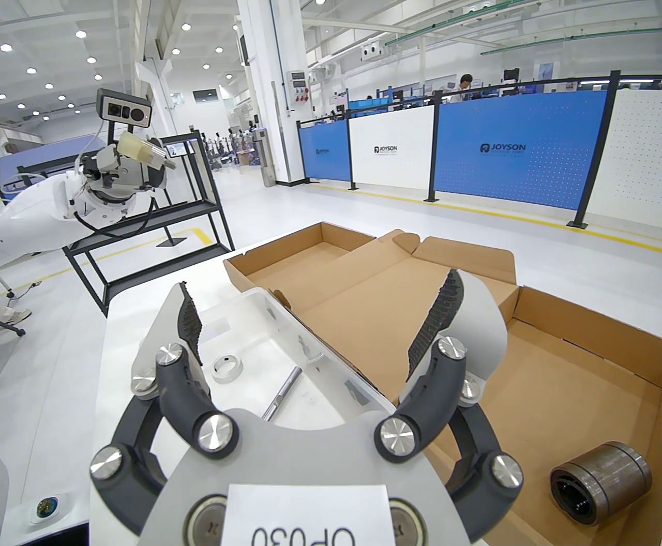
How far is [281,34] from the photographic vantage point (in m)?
3.50

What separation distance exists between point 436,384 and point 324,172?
477.5 cm

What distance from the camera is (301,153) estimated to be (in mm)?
4629

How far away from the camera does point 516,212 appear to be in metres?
2.44

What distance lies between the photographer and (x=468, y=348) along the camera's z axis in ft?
0.26

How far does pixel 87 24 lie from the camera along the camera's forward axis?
3346 millimetres

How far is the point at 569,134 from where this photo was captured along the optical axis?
188.1cm

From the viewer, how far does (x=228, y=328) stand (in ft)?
1.46

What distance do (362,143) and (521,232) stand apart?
2457 mm

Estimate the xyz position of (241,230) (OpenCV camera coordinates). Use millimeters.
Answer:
(-960, -534, 3121)

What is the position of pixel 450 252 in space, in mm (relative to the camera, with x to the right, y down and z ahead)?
(262, -43, 491)

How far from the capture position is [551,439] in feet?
0.86

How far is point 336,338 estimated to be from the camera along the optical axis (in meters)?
0.37

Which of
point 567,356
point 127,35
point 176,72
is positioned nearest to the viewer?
point 567,356

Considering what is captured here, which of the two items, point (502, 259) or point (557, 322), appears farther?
point (502, 259)

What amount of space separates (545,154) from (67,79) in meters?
7.66

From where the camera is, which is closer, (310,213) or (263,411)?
(263,411)

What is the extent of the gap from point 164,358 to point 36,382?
2281mm

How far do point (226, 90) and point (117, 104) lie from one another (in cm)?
649.6

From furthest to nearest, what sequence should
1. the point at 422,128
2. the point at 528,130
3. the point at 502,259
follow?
the point at 422,128 > the point at 528,130 > the point at 502,259

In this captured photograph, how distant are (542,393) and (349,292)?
12.04 inches

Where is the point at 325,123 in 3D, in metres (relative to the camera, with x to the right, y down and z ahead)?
(0.114, -2.435, 3.952)

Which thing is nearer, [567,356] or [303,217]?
[567,356]
